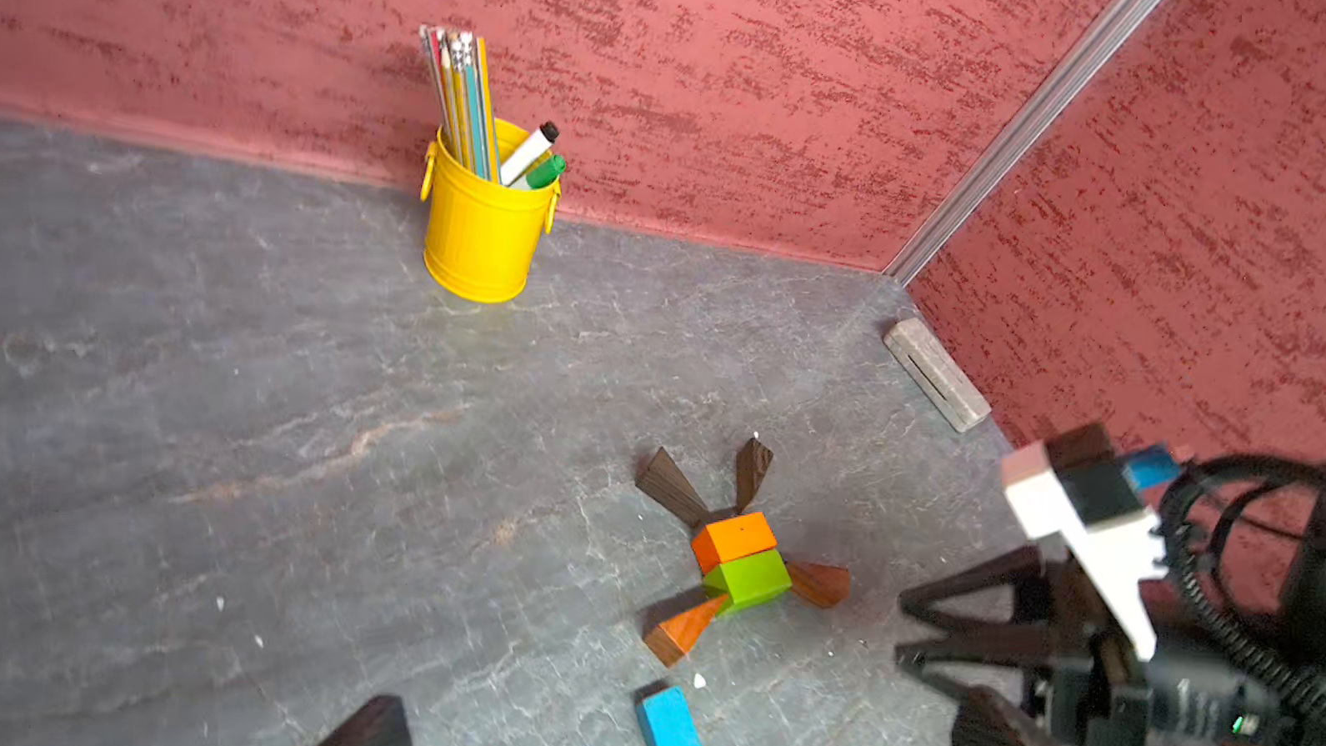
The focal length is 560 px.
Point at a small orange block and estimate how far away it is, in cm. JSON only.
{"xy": [735, 538], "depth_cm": 44.8}
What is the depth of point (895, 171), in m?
0.804
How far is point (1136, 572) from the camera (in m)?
0.249
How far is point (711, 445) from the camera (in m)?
0.537
